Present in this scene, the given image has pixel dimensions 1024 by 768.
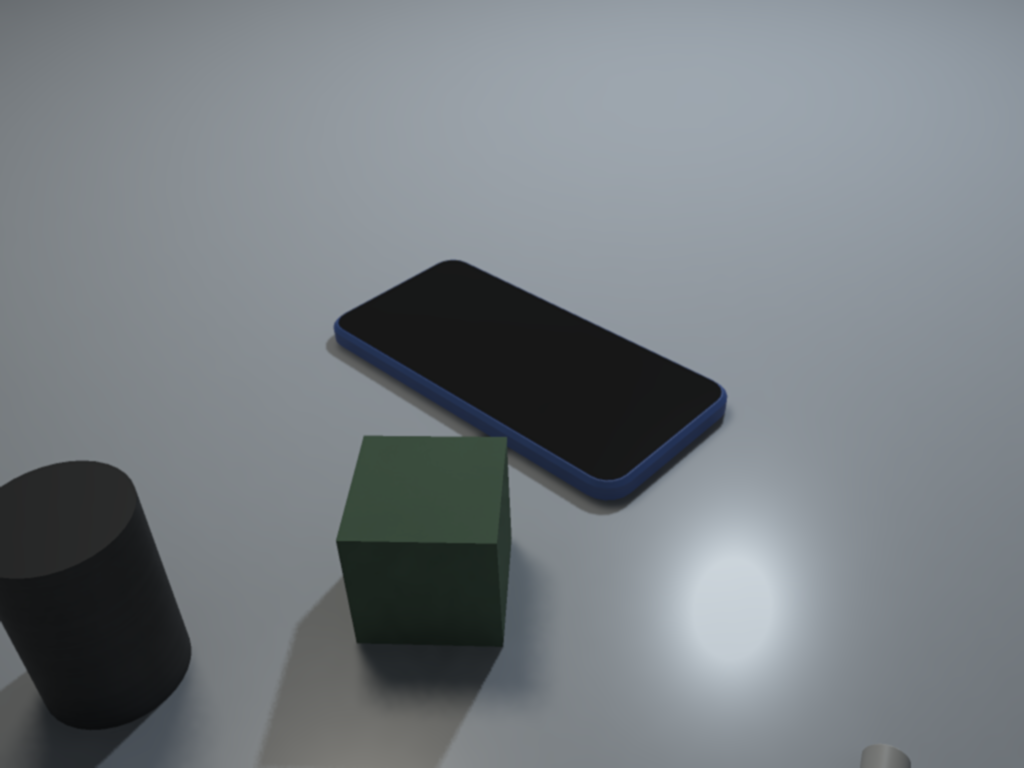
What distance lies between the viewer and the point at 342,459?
332mm

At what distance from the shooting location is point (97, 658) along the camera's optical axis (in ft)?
0.783

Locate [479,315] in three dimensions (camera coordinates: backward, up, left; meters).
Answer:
(-0.383, 0.026, 0.012)

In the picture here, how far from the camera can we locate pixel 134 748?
0.817 ft

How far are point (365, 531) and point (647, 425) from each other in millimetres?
115

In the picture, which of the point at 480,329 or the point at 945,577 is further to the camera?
the point at 480,329

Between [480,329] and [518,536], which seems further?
[480,329]

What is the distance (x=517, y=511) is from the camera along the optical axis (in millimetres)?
310

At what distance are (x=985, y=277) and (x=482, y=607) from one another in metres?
0.268

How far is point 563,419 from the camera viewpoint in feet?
1.089

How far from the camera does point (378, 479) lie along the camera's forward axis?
0.265m

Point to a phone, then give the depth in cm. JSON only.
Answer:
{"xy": [535, 376], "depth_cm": 35.1}

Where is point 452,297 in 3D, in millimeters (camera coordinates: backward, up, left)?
(-394, 34, 23)

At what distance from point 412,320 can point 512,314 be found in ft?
0.125

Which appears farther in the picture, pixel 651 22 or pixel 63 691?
pixel 651 22

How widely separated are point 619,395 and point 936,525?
0.107 m

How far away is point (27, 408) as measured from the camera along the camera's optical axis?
36.0cm

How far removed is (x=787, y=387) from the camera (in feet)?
1.163
